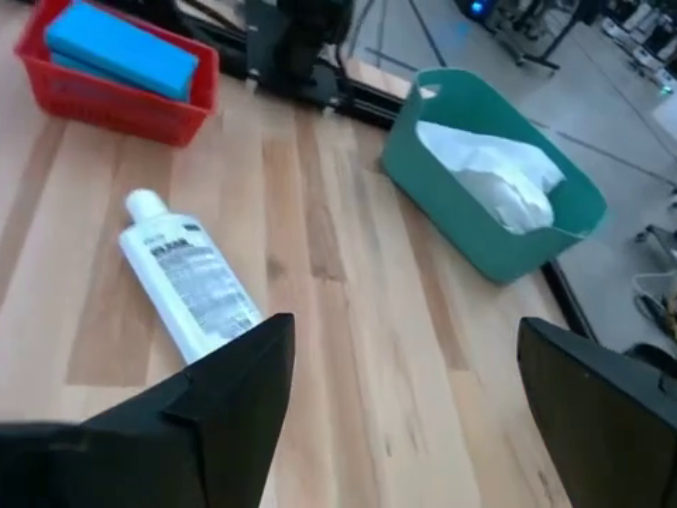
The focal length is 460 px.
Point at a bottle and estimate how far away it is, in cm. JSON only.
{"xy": [209, 311], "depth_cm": 32.1}
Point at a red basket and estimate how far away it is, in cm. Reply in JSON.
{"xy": [76, 96], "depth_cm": 38.5}
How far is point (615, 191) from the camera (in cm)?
365.8
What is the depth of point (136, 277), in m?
0.347
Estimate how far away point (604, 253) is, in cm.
286.6
